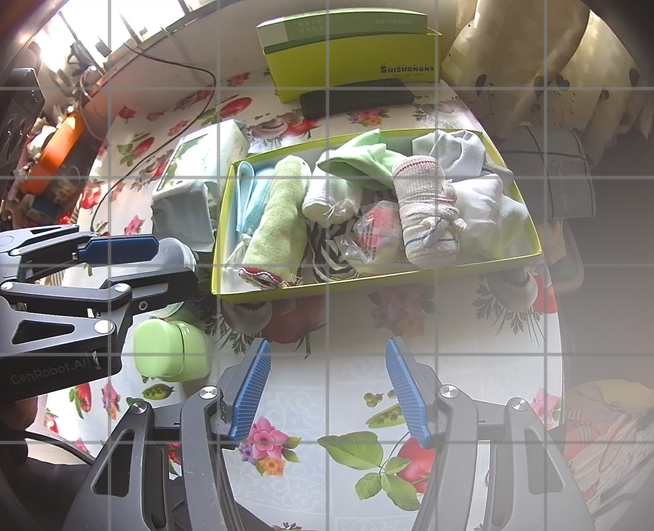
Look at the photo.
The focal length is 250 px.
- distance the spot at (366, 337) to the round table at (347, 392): 4.7cm.
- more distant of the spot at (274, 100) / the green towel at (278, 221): The spot at (274, 100).
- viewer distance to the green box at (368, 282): 17.9cm.
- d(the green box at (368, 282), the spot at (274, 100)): 36.1cm.
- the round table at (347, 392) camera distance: 18.2cm.
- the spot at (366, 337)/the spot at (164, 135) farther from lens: The spot at (164, 135).
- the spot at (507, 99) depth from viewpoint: 26.3cm.
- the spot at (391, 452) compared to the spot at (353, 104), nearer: The spot at (391, 452).
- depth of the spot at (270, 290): 18.5cm.
